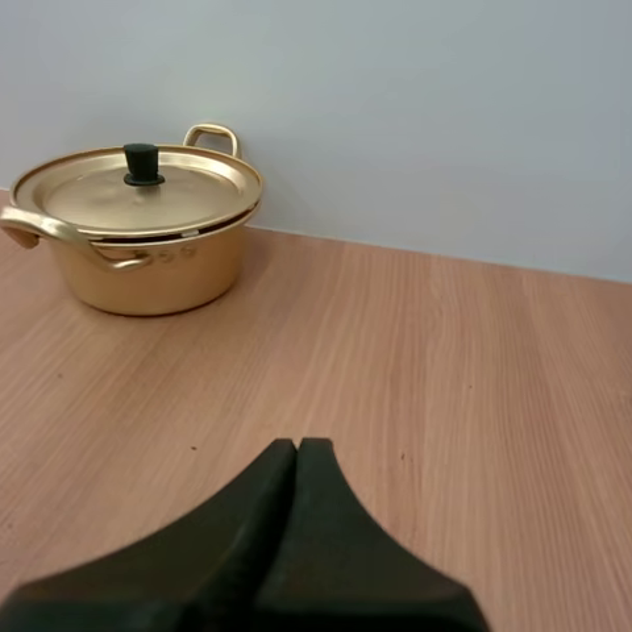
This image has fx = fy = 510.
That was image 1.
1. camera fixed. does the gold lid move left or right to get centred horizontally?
right
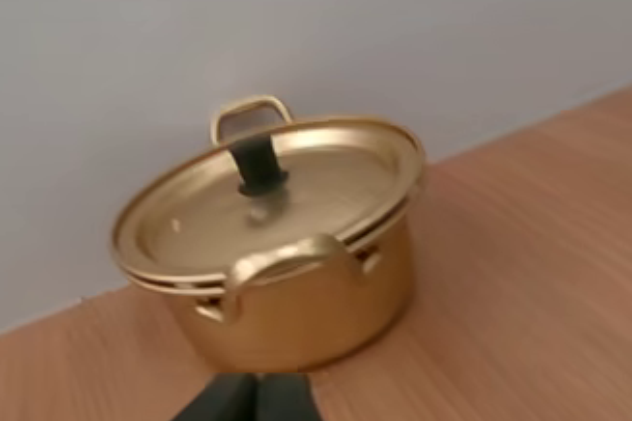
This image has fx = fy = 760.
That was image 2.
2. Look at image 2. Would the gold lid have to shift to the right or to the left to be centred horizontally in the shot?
right
